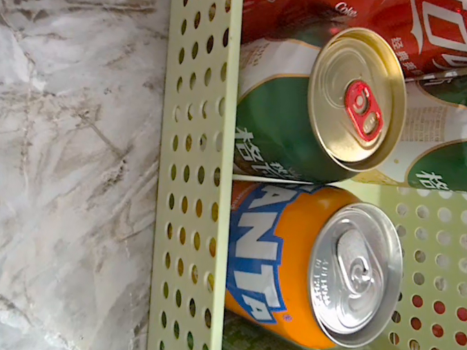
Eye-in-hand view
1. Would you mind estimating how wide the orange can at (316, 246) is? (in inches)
It's about 3 inches across.
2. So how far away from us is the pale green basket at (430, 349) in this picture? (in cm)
Roughly 32 centimetres from the viewpoint.
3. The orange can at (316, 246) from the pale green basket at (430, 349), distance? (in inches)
8 inches
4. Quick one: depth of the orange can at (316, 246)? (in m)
Maybe 0.18 metres.
